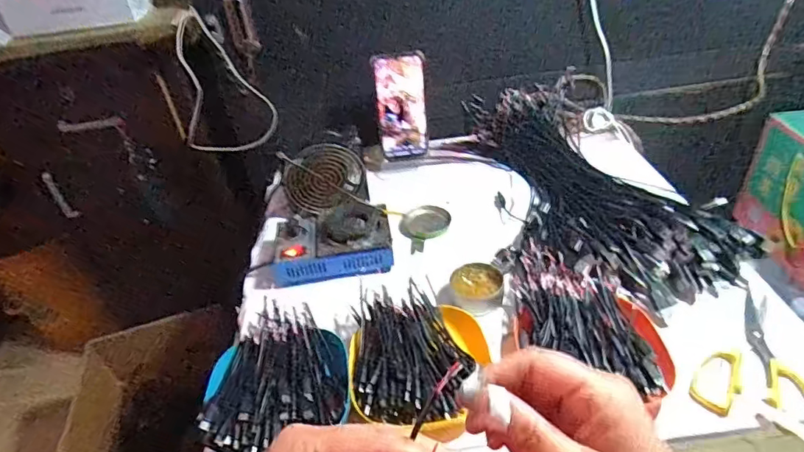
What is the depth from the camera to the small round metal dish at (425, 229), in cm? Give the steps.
Edge pixels: (403, 235), (448, 212)
Real size parallel to the image plane ≈ 7.1 cm
Size in pixels = √((448 - 403)² + (235 - 212)²) = 51 px
Focal length ≈ 510 px
Distance = focal length × real size / size in pixels = 510 × 7.1 / 51 = 71.0 cm
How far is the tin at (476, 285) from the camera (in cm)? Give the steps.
Edge pixels: (449, 286), (504, 286)
Real size parallel to the image plane ≈ 6.4 cm
Size in pixels = 504 - 449 = 55 px
Distance = focal length × real size / size in pixels = 510 × 6.4 / 55 = 59.3 cm
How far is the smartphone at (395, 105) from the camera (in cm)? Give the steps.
Edge pixels: (396, 55), (407, 158)
Real size parallel to the image plane ≈ 16.3 cm
Size in pixels = √((407 - 396)² + (158 - 55)²) = 104 px
Distance = focal length × real size / size in pixels = 510 × 16.3 / 104 = 79.9 cm
